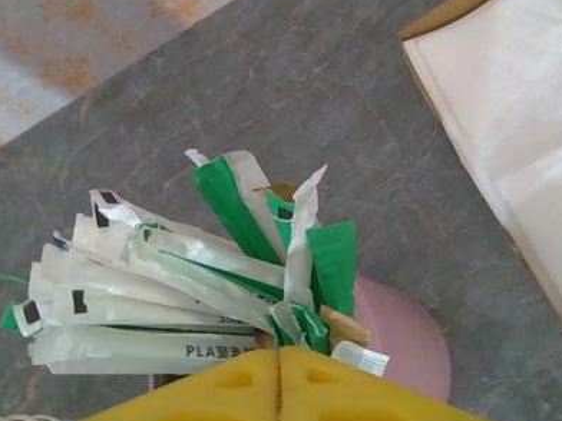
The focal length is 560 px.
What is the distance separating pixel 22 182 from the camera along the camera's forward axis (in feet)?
1.958

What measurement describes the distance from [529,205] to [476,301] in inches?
3.08

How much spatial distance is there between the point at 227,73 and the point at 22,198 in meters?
0.266

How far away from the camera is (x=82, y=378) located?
48.8 cm

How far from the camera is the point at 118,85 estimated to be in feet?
1.854

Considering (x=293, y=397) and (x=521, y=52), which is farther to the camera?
(x=521, y=52)

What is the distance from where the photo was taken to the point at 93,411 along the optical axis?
474 mm

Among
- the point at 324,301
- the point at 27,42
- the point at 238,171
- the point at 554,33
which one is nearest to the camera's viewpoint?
the point at 324,301

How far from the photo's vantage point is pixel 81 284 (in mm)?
209

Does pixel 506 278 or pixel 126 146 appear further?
pixel 126 146

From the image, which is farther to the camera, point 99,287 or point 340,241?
point 99,287

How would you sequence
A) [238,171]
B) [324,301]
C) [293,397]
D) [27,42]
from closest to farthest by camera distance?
[293,397] < [324,301] < [238,171] < [27,42]

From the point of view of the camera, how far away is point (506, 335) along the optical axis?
1.122ft

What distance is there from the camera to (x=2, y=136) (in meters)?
0.621

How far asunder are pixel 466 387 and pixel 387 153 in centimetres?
16.3

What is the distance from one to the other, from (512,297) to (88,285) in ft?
0.832

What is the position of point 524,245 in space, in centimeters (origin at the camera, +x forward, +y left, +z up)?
(30.1, -12.9, -1.8)

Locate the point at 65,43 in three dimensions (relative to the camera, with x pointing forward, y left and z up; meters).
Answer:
(0.521, 0.206, 0.159)

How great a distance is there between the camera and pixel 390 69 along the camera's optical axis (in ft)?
1.386

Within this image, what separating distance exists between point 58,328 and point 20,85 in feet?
1.380

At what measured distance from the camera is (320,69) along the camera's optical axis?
453 mm

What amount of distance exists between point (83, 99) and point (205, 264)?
0.460 metres

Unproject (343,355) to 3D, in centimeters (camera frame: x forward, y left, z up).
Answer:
(16.2, -1.8, -4.1)
